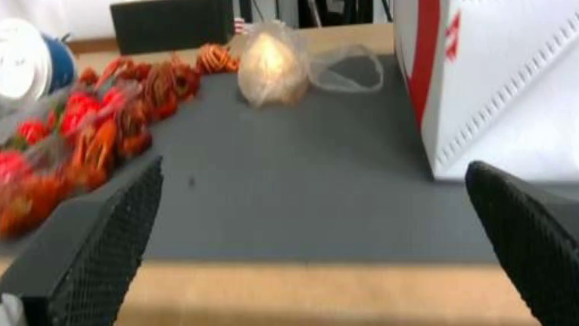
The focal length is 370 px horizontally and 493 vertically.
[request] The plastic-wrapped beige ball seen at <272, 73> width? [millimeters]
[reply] 77
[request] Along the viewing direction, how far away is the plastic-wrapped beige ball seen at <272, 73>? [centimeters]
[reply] 42.3
